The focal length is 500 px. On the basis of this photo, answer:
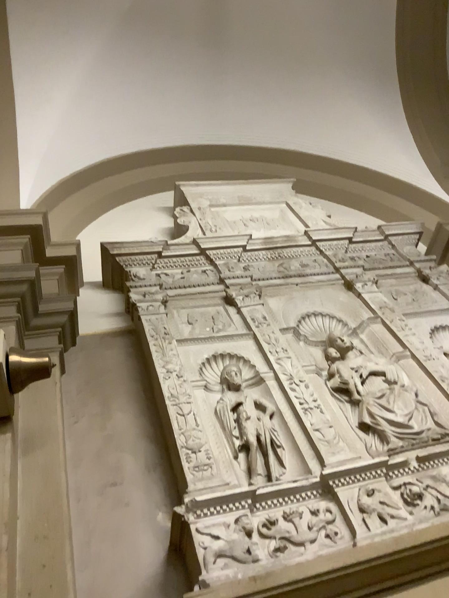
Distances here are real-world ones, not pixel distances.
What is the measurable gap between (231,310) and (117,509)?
1.26 metres

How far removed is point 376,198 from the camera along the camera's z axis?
441cm

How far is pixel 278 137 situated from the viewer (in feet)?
15.2

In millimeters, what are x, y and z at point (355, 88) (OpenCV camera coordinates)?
(1152, -1851, 4422)

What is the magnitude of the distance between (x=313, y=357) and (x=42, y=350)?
4.49 feet

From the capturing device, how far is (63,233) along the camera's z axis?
351 centimetres

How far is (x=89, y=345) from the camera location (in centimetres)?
273

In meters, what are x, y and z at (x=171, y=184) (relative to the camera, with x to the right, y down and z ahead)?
(-0.47, -0.99, 4.34)

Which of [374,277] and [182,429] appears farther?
[374,277]

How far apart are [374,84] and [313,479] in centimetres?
365

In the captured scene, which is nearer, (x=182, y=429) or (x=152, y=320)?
(x=182, y=429)

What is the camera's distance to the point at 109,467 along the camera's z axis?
6.94ft

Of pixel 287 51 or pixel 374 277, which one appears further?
pixel 287 51

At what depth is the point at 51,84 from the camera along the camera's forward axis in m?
3.65

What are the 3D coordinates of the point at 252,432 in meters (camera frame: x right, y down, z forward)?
(0.12, 0.58, 2.17)

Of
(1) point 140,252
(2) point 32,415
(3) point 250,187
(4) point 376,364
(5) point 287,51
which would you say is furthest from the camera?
(5) point 287,51

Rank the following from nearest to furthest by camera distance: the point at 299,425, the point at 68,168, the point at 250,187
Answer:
the point at 299,425, the point at 68,168, the point at 250,187

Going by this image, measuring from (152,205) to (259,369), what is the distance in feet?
6.98

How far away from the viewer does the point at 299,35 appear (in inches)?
172

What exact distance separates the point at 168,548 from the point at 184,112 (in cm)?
362

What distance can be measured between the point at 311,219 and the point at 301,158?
1.19m

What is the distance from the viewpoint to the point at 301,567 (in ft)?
5.08

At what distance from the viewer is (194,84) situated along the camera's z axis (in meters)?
4.36
